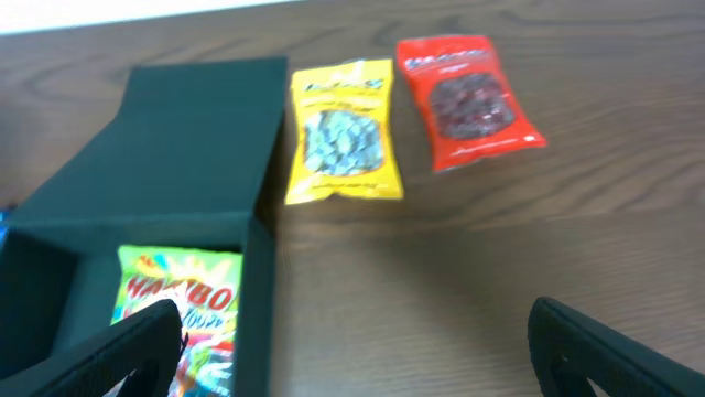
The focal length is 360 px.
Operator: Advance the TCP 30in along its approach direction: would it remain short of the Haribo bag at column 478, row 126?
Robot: Nope.
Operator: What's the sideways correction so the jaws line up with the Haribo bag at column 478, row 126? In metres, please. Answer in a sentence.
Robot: The sideways correction needed to align the end effector with the Haribo bag at column 478, row 126 is 0.126m right.
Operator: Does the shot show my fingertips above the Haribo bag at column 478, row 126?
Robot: Nope.
